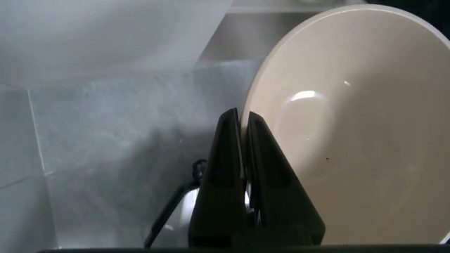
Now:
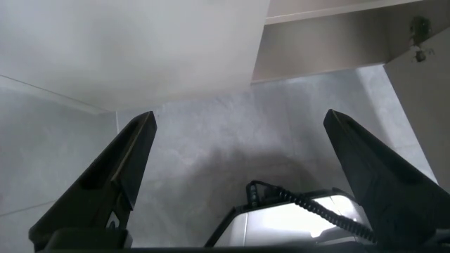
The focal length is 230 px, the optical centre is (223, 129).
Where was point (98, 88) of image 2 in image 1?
[17, 62]
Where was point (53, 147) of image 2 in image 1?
out of view
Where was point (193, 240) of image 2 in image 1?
[134, 222]
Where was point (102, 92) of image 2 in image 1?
[21, 67]
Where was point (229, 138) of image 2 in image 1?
[169, 118]
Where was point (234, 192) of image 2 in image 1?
[175, 171]
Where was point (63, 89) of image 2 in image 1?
out of view
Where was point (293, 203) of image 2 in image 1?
hidden
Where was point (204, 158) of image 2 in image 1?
[143, 139]
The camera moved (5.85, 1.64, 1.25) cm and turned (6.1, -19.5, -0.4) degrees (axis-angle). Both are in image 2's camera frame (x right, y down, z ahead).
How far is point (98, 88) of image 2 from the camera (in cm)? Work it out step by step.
In image 1: (17, 62)
Lens distortion: small
Without the rotation = (17, 62) rotated by (-6.1, 19.5, 0.4) degrees = (131, 97)
Parallax in x = 131 - 98 = 33 px
Pixels from centre = 131 - 223 = -92 px
Depth = (focal length * move right - pixels from centre * move ahead) / parallax = (230 * 5.85 - (-92) * 1.25) / 33 = (1345.5 - (-115)) / 33 = 1460.5 / 33 = 44.3 cm
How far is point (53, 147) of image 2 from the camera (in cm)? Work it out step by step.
In image 1: out of view, so can't triangulate
Depth ≈ 46.6 cm
